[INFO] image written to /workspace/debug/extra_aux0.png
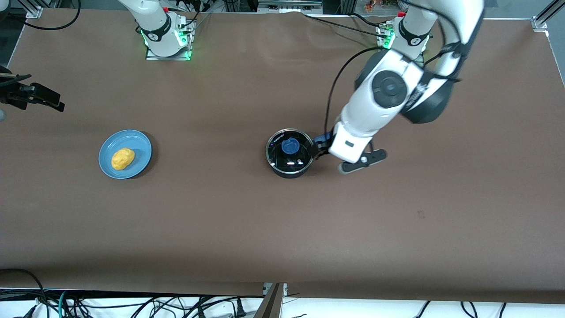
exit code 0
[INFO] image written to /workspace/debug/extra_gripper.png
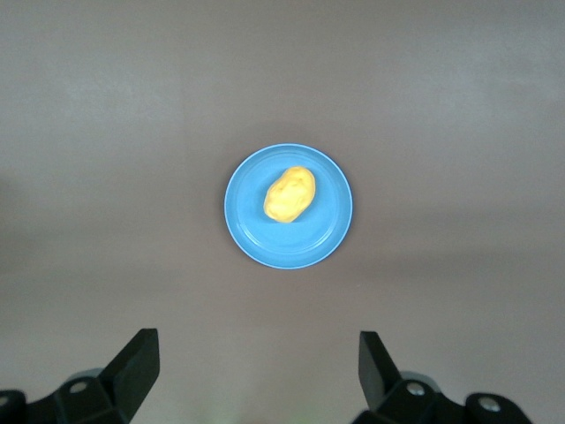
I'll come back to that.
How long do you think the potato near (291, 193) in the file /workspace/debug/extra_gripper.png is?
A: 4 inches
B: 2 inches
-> A: 4 inches
